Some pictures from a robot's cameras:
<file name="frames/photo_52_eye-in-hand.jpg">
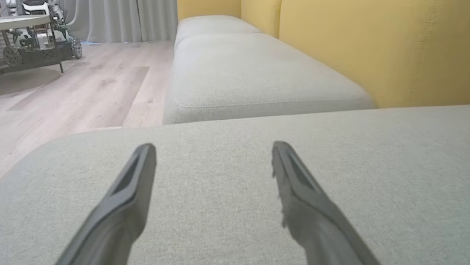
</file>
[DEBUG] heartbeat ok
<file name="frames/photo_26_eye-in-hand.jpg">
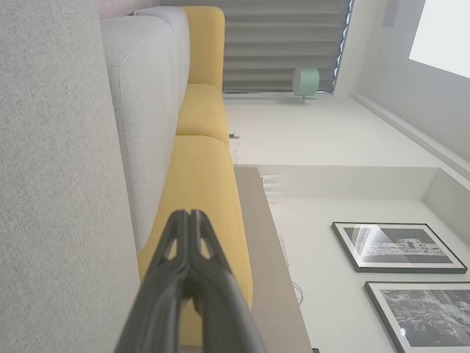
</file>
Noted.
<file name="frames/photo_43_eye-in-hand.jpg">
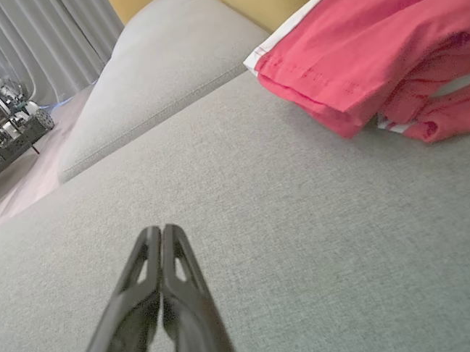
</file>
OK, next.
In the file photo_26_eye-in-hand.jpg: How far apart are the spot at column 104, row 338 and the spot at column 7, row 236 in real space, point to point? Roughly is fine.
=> 0.2 m
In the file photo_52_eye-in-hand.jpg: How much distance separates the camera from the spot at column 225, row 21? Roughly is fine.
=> 2.2 m
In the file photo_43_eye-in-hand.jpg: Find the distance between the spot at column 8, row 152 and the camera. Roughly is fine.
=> 2.7 m
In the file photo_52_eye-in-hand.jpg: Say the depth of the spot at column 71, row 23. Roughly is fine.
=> 3.5 m
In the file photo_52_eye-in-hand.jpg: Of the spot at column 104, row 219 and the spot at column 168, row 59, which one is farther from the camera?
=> the spot at column 168, row 59
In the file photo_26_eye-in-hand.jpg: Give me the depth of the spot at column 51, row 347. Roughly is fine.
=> 0.2 m
